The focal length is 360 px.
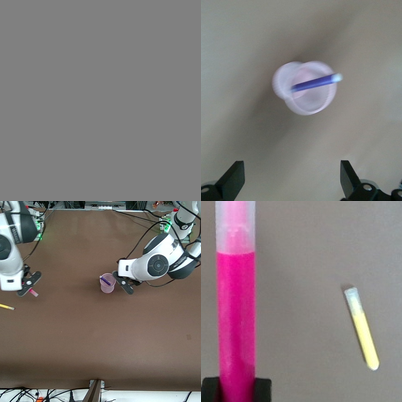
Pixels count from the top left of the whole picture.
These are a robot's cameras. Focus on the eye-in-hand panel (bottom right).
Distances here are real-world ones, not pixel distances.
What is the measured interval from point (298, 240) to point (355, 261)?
0.08 meters

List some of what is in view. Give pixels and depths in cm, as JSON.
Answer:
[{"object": "pen", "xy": [235, 316], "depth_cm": 13.3}]

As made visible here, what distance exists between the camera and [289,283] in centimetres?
44.9

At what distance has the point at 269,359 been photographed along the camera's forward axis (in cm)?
50.3

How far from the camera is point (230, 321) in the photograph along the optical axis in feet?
0.44

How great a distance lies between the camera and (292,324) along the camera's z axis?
480mm

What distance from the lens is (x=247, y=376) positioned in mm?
143

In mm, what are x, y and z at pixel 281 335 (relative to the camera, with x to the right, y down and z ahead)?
(-27, 44, 486)

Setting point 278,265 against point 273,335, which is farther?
point 273,335

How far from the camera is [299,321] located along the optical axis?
0.48 metres

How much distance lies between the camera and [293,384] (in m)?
0.53

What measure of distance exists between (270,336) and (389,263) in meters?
0.18

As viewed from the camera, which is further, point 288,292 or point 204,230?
point 288,292

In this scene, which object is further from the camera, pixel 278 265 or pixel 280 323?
pixel 280 323

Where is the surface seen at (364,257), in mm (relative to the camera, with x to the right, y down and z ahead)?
(76, -54, 448)

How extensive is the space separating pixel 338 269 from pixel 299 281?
50 millimetres

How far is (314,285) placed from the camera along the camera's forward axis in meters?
0.46
